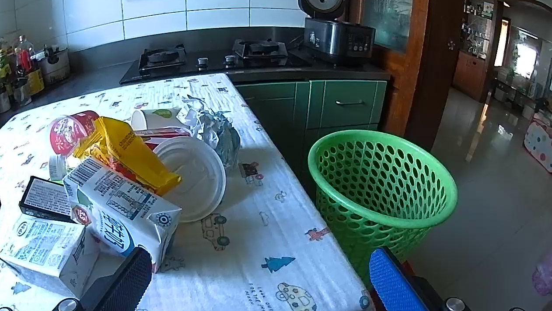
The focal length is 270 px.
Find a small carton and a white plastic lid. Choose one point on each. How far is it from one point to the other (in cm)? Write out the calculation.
Small carton: pixel (121, 210), depth ≈ 19.7 cm
White plastic lid: pixel (199, 192), depth ≈ 30.5 cm
Gap across the image ≈ 4.3 cm
Depth gap = 30.5 - 19.7 = 10.8 cm
Straight-line distance = √(gap across the image² + depth gap²) = √(4.3² + 10.8²) = 11.6 cm
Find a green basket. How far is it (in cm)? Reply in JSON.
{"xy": [384, 190], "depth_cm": 55.7}
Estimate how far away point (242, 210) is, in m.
0.309
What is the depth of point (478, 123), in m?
2.752
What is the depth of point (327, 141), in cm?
49.2
